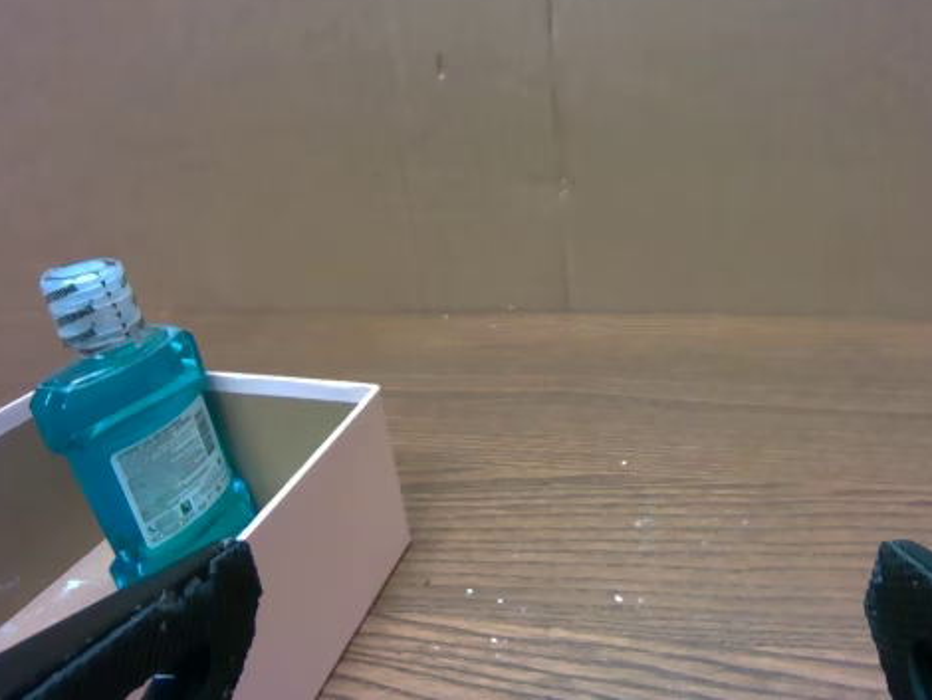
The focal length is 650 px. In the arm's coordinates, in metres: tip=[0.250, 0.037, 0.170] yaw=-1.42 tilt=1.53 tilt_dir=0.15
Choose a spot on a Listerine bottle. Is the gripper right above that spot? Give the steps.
Listerine bottle: at (119, 411)
Going straight down, the gripper lands: below the image
Gap right in the image ≈ -0.200 m
Gap up in the image ≈ 0.172 m
Image right, in the arm's axes = (cos(yaw), sin(yaw)) = (cos(-1.42), sin(-1.42)) = (0.150, -0.989)
Image up, in the arm's axes = (-sin(yaw), cos(yaw)) = (0.989, 0.150)
Move = gap right × image right + gap up × image up = -0.200 × (0.150, -0.989) + 0.172 × (0.989, 0.150) = (0.140, 0.224) m
Goal = tip + move = (0.250, 0.037) + (0.140, 0.224) = (0.390, 0.261) m
Length of the move = √(0.140² + 0.224²) = 0.264 m
Lined up (within 0.02 m)? 0.264 ≥ 0.02, so no
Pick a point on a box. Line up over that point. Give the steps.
Box: at (18, 554)
Going straight down, the gripper lands: below the image
Gap right in the image ≈ -0.287 m
Gap up in the image ≈ 0.174 m
Image right, in the arm's axes = (cos(yaw), sin(yaw)) = (cos(-1.42), sin(-1.42)) = (0.150, -0.989)
Image up, in the arm's axes = (-sin(yaw), cos(yaw)) = (0.989, 0.150)
Move = gap right × image right + gap up × image up = -0.287 × (0.150, -0.989) + 0.174 × (0.989, 0.150) = (0.129, 0.310) m
Goal = tip + move = (0.250, 0.037) + (0.129, 0.310) = (0.379, 0.347) m
Length of the move = √(0.129² + 0.310²) = 0.336 m
Lined up to begin with (within 0.02 m)? 0.336 ≥ 0.02, so no
